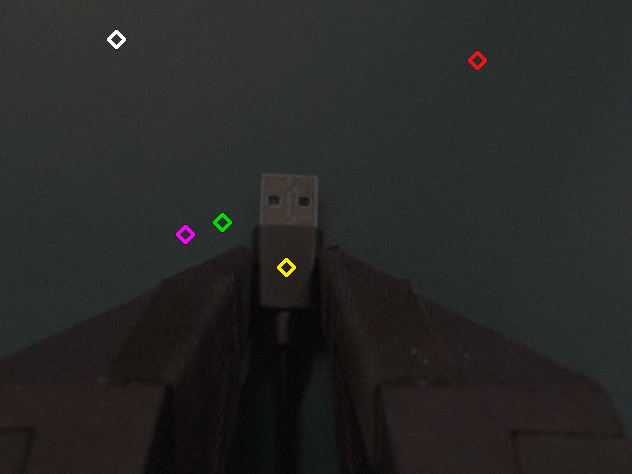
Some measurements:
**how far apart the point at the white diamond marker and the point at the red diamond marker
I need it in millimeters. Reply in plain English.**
The distance from the point at the white diamond marker to the point at the red diamond marker is 71 millimeters.

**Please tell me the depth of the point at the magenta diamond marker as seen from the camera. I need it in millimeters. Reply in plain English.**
The camera is separated from the point at the magenta diamond marker by 158 millimeters.

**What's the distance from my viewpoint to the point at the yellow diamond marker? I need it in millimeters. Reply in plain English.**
Measured from the camera, the point at the yellow diamond marker is 164 millimeters away.

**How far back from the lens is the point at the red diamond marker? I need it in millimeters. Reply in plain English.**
The photo places the point at the red diamond marker at a depth of 173 millimeters.

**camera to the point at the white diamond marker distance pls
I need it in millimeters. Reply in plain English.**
The distance between the camera and the point at the white diamond marker comes out to 171 millimeters.

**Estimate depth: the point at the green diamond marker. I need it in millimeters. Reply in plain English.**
The depth of the point at the green diamond marker is 160 millimeters.

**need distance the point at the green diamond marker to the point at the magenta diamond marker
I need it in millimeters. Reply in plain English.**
Between the point at the green diamond marker and the point at the magenta diamond marker, the distance is 7 millimeters.

